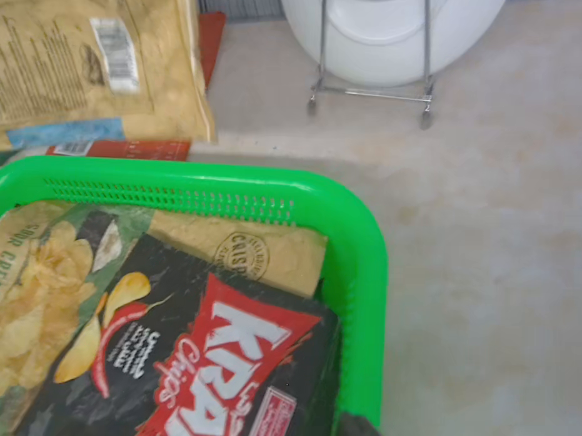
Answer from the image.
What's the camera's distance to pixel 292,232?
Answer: 31.9 cm
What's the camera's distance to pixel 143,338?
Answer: 27.3 cm
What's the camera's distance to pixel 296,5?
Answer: 39.9 cm
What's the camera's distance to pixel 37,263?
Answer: 31.8 cm
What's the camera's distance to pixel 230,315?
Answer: 27.7 cm
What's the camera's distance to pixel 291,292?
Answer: 29.1 cm
